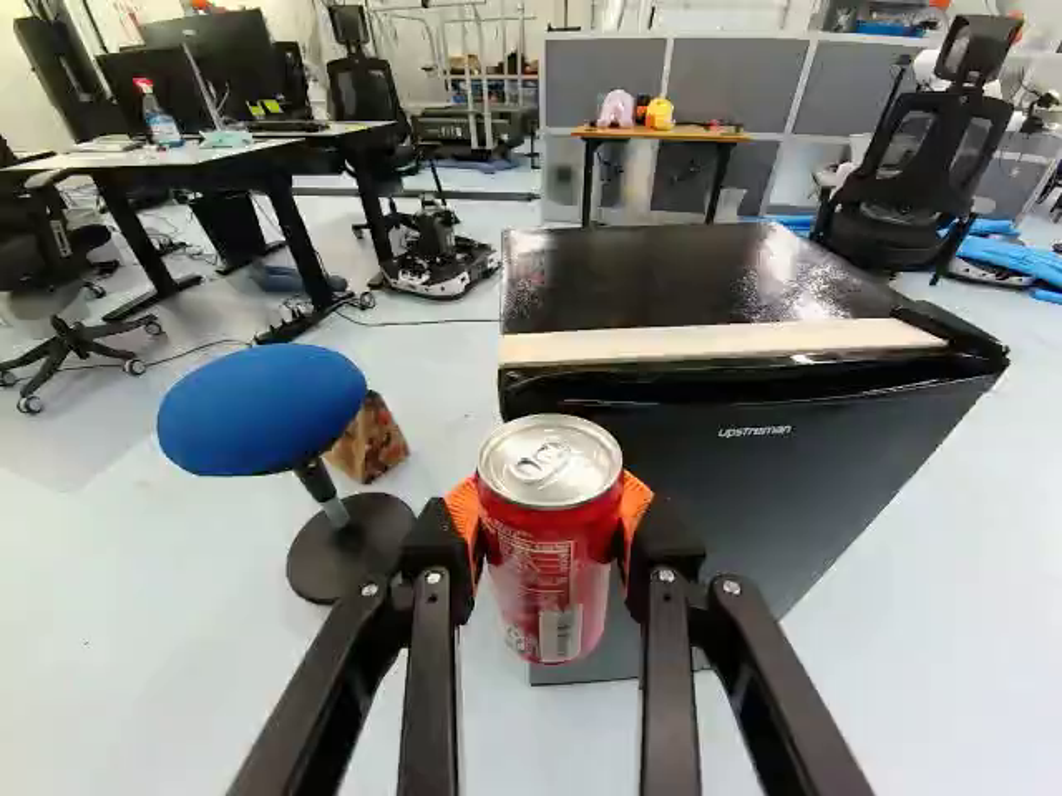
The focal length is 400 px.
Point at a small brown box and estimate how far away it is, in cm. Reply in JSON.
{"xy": [369, 440], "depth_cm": 117.1}
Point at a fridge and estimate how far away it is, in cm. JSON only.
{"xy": [747, 473], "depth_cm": 41.9}
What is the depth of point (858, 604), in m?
0.966
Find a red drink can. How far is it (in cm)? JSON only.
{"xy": [545, 572], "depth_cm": 14.6}
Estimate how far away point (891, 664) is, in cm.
86.2
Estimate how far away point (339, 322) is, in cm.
205.5
